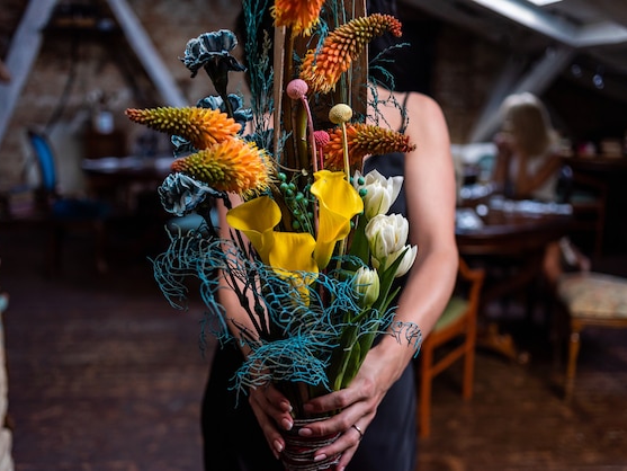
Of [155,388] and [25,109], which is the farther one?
[25,109]

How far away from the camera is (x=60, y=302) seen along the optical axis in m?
4.42

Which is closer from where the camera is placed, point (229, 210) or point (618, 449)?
point (229, 210)

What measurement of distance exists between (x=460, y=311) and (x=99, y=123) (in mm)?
5010

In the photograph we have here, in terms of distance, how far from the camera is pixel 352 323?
0.77m

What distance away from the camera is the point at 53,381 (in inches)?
128

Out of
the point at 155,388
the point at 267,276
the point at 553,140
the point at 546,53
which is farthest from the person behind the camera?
the point at 546,53

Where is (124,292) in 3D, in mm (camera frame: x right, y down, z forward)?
(-1443, 434, 4664)

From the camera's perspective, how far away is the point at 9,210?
5.11 metres

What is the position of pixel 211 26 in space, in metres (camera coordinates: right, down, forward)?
(-1.14, -2.33, 6.83)

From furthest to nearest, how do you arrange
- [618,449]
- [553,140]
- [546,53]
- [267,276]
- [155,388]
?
1. [546,53]
2. [553,140]
3. [155,388]
4. [618,449]
5. [267,276]

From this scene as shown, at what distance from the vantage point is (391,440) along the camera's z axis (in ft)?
4.12

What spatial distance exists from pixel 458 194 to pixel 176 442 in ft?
6.89

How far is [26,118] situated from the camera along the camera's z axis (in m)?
6.83

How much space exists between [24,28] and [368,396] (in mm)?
6420

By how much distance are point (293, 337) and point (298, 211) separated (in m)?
0.16

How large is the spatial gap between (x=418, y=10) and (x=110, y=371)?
18.2 feet

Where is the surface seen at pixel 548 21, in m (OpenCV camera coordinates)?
(2.03, -1.84, 5.31)

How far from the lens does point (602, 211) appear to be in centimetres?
560

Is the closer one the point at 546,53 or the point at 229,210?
the point at 229,210

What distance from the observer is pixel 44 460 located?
8.47 feet

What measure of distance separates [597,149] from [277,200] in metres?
6.42

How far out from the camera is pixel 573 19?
17.9ft
